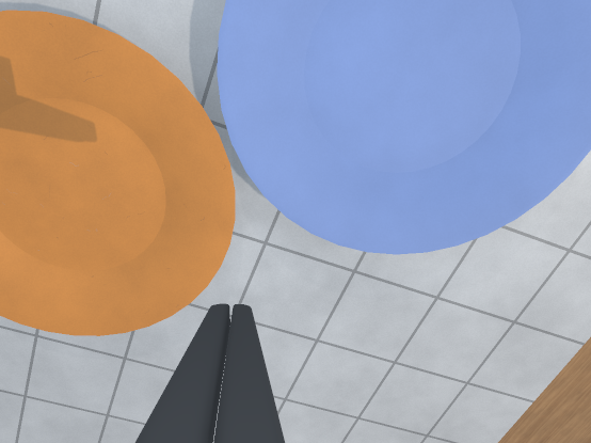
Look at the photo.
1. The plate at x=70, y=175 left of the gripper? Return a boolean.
true
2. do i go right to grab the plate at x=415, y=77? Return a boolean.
true
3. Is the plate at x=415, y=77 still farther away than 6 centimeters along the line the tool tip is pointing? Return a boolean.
true
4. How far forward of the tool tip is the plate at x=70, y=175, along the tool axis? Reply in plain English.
The axial distance from the jaws to the plate at x=70, y=175 is 102 millimeters.
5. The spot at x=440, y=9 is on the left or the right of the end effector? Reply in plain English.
To line up with the spot at x=440, y=9, the gripper must shift right.
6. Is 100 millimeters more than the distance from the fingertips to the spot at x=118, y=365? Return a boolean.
false
